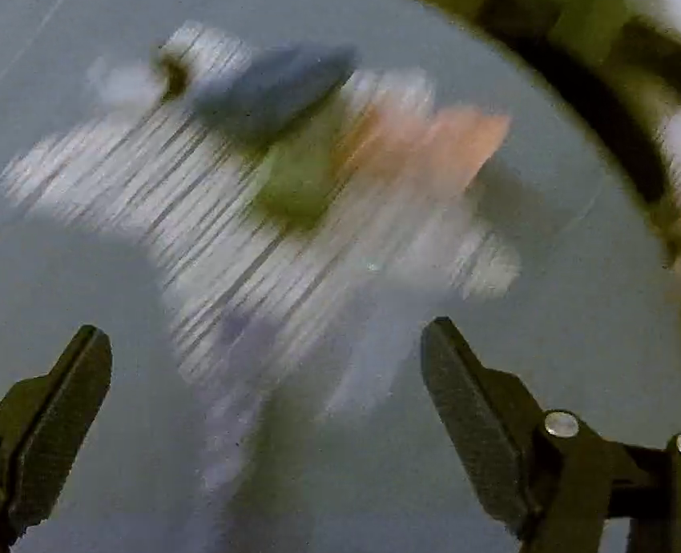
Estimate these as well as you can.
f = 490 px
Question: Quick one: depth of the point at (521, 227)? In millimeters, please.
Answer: Approximately 240 mm.

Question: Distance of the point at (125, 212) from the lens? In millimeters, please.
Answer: Roughly 177 mm from the viewpoint.

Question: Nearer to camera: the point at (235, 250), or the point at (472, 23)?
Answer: The point at (235, 250) is closer.

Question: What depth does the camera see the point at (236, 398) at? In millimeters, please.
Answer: Roughly 158 mm from the viewpoint.

